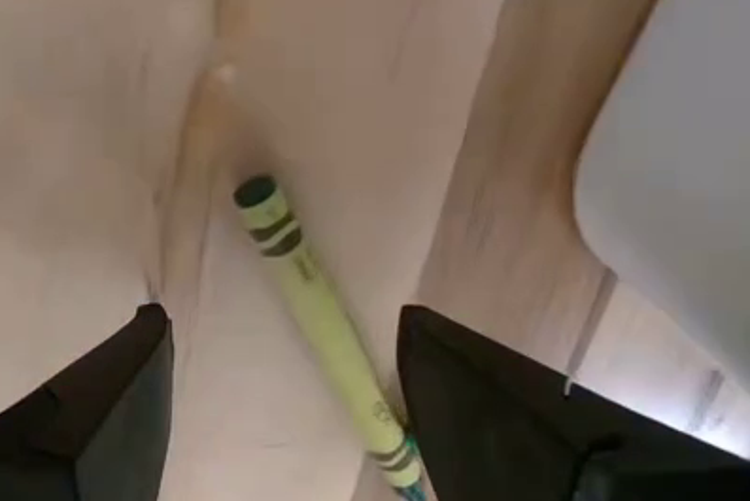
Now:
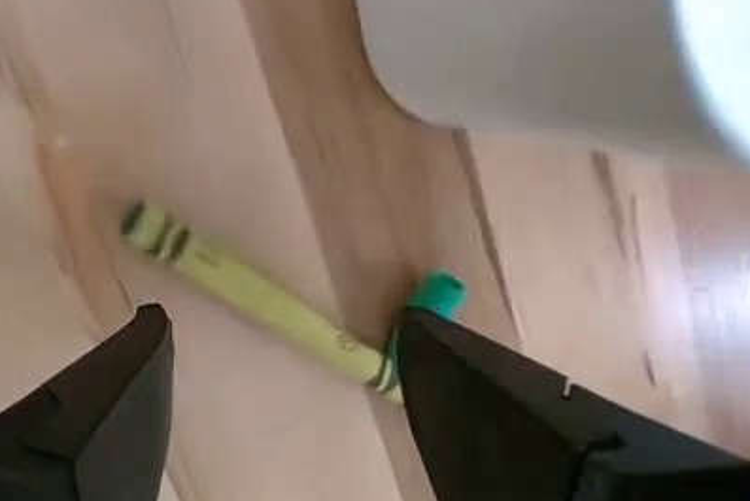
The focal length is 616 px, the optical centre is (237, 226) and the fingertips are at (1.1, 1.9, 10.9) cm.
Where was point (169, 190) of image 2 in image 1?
[300, 186]
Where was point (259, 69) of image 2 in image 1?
[466, 114]
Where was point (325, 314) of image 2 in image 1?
[378, 378]
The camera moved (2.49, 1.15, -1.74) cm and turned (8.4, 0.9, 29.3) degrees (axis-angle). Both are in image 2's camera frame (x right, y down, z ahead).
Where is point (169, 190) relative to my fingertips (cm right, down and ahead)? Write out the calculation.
Same point in image 1: (300, 186)
Lens distortion: small
Without the rotation = (300, 186) rotated by (-8.4, -0.9, -29.3) degrees = (286, 249)
Shift in x = 286 - 169 = 117 px
Pixels from centre = 286 - 237 = 49 px
Depth = (focal length * move right - pixels from centre * move ahead) / shift = (616 * 2.49 - 49 * (-1.74)) / 117 = (1533.84 - (-85.26)) / 117 = 1619.1 / 117 = 13.8 cm
Right of the camera = (x - centre x) * depth / focal length = (169 - 237) * 13.8 / 616 = -1.5 cm
Down from the camera = (y - centre y) * depth / focal length = (190 - 226) * 13.8 / 616 = -0.8 cm
Offset = (right, down, depth) - fingertips = (-1.5, -0.8, 13.8) - (1.1, 1.9, 10.9) = (-2.6, -2.7, 2.9) cm
Would the fingertips close on that exact spot? no
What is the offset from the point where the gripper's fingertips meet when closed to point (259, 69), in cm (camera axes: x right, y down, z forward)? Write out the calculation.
Same point in image 1: (466, 114)
Lens distortion: small
Without the rotation = (466, 114) rotated by (-8.4, -0.9, -29.3) degrees = (390, 110)
Shift in x = 390 - 259 = 131 px
Pixels from centre = 390 - 237 = 153 px
Depth = (focal length * move right - pixels from centre * move ahead) / shift = (616 * 2.49 - 153 * (-1.74)) / 131 = (1533.84 - (-266.22)) / 131 = 1800.06 / 131 = 13.7 cm
Right of the camera = (x - centre x) * depth / focal length = (259 - 237) * 13.7 / 616 = 0.5 cm
Down from the camera = (y - centre y) * depth / focal length = (69 - 226) * 13.7 / 616 = -3.5 cm
Offset = (right, down, depth) - fingertips = (0.5, -3.5, 13.7) - (1.1, 1.9, 10.9) = (-0.6, -5.4, 2.8) cm
Would the fingertips close on that exact spot? no
